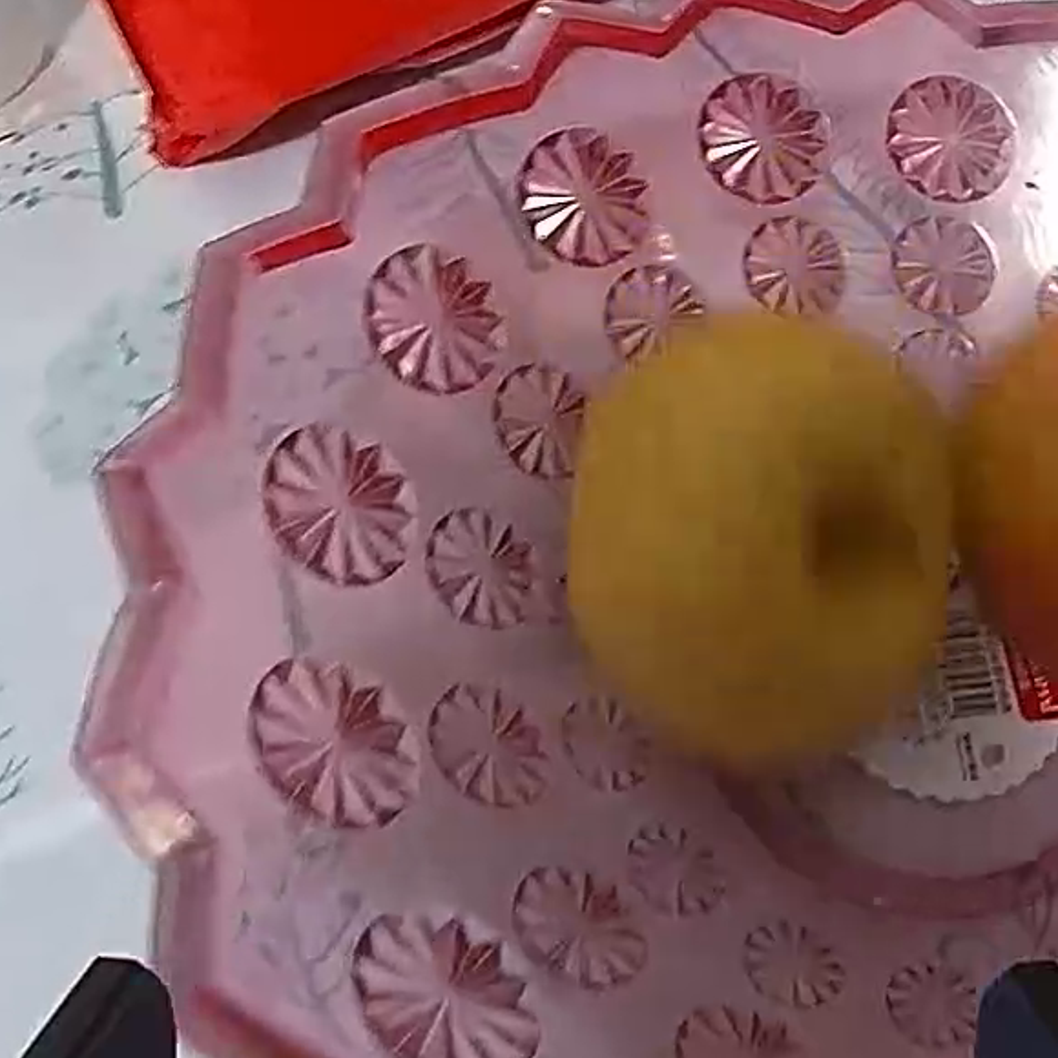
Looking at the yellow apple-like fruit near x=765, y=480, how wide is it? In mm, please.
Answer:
62 mm.
